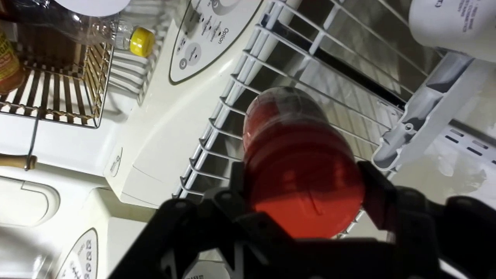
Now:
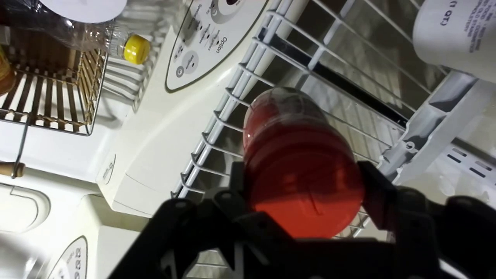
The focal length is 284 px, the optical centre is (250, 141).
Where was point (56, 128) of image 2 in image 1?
[65, 121]
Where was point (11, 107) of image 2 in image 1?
[21, 102]
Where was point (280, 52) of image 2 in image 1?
[282, 37]
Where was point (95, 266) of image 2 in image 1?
[106, 257]
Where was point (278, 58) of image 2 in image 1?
[281, 44]
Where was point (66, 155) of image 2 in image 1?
[74, 149]
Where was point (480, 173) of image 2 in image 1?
[477, 152]
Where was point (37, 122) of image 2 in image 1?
[47, 116]
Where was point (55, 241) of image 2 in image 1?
[65, 234]
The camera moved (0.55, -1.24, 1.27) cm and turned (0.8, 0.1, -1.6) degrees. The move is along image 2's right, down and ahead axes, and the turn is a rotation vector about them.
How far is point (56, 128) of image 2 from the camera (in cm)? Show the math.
Match in image 1: (65, 121)
Lens distortion: small
Without the rotation = (65, 121) rotated by (-0.8, -0.1, 1.6) degrees = (65, 120)
Parallax in x = 65 - 56 = 9 px, too small to triangulate
Estimated depth ≈ 42.3 cm
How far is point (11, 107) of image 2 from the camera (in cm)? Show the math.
Match in image 1: (21, 102)
Lens distortion: small
Without the rotation = (21, 102) rotated by (-0.8, -0.1, 1.6) degrees = (22, 100)
Parallax in x = 22 - 11 = 11 px
Pixels from centre = 22 - 250 = -228 px
Depth = (focal length * move right - pixels from centre * move ahead) / parallax = (284 * 0.55 - (-228) * 1.27) / 11 = (156.2 - (-289.56)) / 11 = 445.76 / 11 = 40.5 cm
